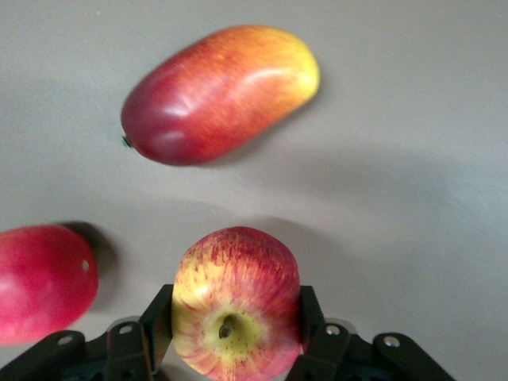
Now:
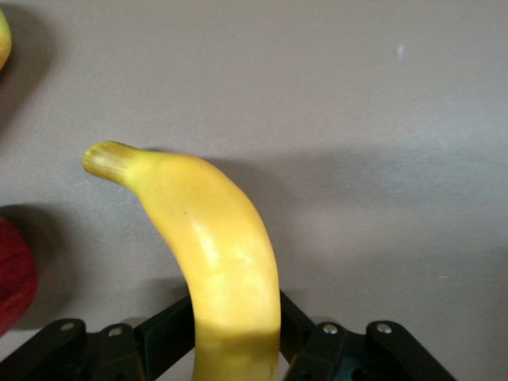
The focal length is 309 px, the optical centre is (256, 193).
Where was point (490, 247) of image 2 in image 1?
out of view
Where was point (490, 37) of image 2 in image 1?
out of view
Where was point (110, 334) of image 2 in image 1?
on the gripper
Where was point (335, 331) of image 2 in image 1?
on the gripper
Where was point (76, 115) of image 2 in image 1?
[318, 148]
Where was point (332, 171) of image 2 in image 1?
[490, 250]
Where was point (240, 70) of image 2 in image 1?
[452, 154]
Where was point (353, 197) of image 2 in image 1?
[497, 273]
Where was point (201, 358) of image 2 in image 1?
moved
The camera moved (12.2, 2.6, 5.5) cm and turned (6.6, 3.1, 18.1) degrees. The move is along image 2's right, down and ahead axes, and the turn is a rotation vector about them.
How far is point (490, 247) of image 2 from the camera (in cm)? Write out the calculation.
Match in image 1: out of view, so can't triangulate
Estimated depth ~ 16.9 cm
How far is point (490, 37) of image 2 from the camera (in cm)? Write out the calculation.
Match in image 1: out of view, so can't triangulate
Estimated depth ~ 16.6 cm
